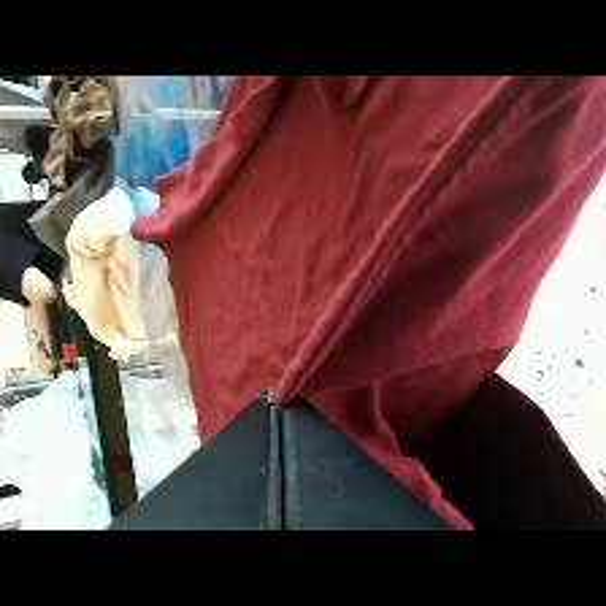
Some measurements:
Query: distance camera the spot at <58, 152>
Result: Depth: 94.1cm.
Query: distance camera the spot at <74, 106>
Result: Depth: 90.7cm.
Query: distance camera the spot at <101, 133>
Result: Depth: 89.6cm.
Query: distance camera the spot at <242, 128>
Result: Depth: 46.5cm.
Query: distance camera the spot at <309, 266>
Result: Depth: 42.9cm.
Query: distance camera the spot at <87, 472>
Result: Depth: 145.9cm.
